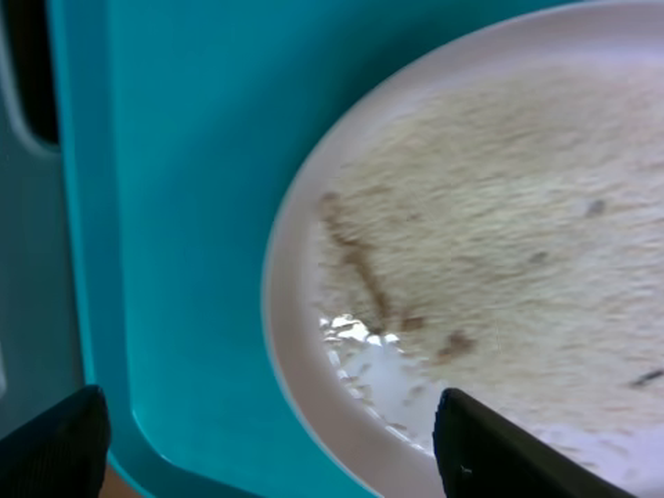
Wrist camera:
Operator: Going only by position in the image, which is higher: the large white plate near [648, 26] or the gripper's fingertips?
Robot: The large white plate near [648, 26] is higher in the image.
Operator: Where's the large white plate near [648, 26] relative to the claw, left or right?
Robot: Looks like right.
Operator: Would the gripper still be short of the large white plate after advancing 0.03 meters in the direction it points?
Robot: yes
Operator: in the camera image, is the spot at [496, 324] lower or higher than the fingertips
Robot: In the camera image, the spot at [496, 324] appears higher than the fingertips.
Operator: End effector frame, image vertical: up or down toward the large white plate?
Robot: Up from the camera's view.
